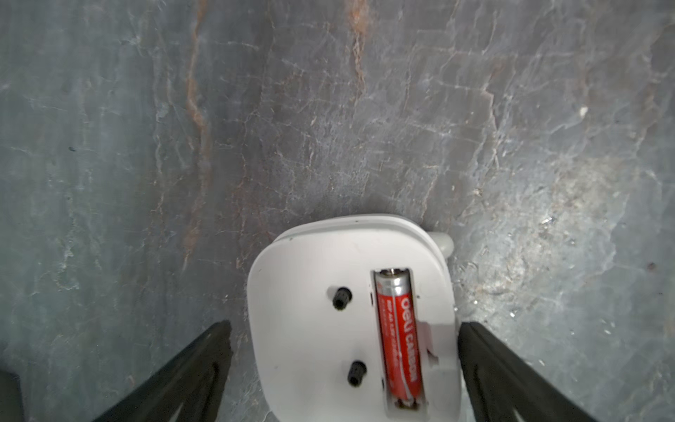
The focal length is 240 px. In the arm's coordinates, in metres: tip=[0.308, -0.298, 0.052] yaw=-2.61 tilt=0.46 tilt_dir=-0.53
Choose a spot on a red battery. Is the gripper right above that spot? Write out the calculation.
Red battery: pixel (400, 337)
Where the gripper would land: (343, 331)
Error right in the picture ≈ 0.023 m
Error up in the picture ≈ 0.002 m
Picture right, in the arm's axes = (cos(yaw), sin(yaw)) = (cos(-2.61), sin(-2.61)) = (-0.862, -0.507)
Picture up, in the arm's axes = (-sin(yaw), cos(yaw)) = (0.507, -0.862)
Move = error right × picture right + error up × picture up = 0.023 × (-0.862, -0.507) + 0.002 × (0.507, -0.862) = (-0.019, -0.013) m
Target = tip + move = (0.308, -0.298) + (-0.019, -0.013) = (0.289, -0.311) m
Length of the move = √((-0.019)² + (-0.013)²) = 0.023 m
Lined up (within 0.02 m)? 0.023 ≥ 0.02, so no
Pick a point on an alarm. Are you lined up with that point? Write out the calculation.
Alarm: pixel (328, 303)
Where the gripper would land: (343, 331)
Error right in the picture ≈ -0.006 m
Error up in the picture ≈ 0.011 m
Picture right, in the arm's axes = (cos(yaw), sin(yaw)) = (cos(-2.61), sin(-2.61)) = (-0.862, -0.507)
Picture up, in the arm's axes = (-sin(yaw), cos(yaw)) = (0.507, -0.862)
Move = error right × picture right + error up × picture up = -0.006 × (-0.862, -0.507) + 0.011 × (0.507, -0.862) = (0.011, -0.006) m
Target = tip + move = (0.308, -0.298) + (0.011, -0.006) = (0.319, -0.304) m
Length of the move = √(0.011² + (-0.006)²) = 0.013 m
Lined up (within 0.02 m)? 0.013 < 0.02, so yes
